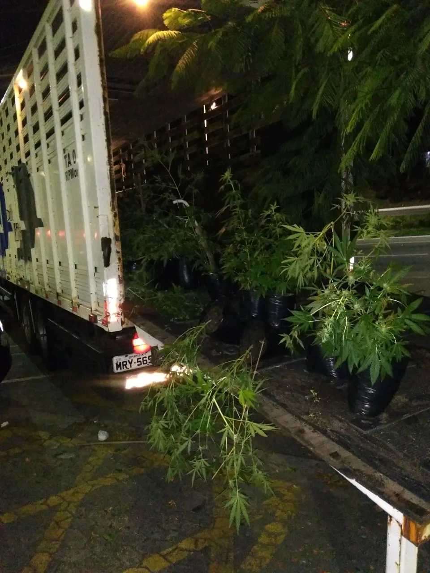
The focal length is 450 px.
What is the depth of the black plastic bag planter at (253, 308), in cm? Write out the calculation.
Endpoints: (248, 291), (248, 321)
Physical size ≈ 30.2 cm
Apparent size = 321 − 291 = 30 px
Depth = focal length × physical size / apparent size = 450 × 30.2 / 30 = 453.0 cm
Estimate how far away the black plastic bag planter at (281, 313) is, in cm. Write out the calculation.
Endpoints: (281, 295), (281, 331)
Physical size ≈ 33.5 cm
Apparent size = 331 − 295 = 36 px
Depth = focal length × physical size / apparent size = 450 × 33.5 / 36 = 418.8 cm
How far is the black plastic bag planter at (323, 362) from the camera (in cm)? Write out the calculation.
Endpoints: (305, 350), (347, 379)
Physical size ≈ 36.8 cm
Apparent size = √((347 − 305)² + (379 − 350)²) = 51 px
Depth = focal length × physical size / apparent size = 450 × 36.8 / 51 = 324.7 cm
